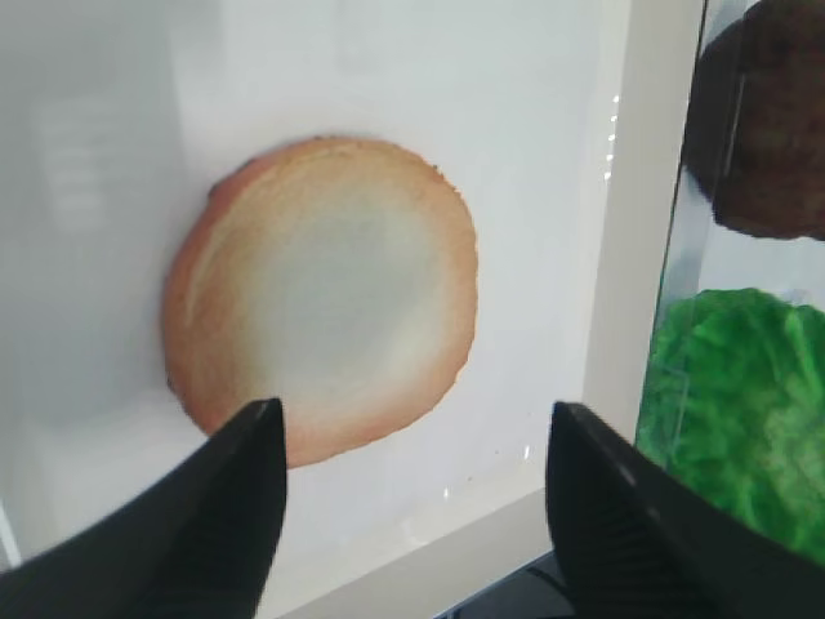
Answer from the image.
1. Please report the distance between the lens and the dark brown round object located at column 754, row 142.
23.3 centimetres.
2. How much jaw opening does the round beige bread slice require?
9.5 centimetres.
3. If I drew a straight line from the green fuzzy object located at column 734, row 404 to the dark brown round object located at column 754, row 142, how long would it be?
11.6 centimetres.
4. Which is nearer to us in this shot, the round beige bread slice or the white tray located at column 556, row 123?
The round beige bread slice.
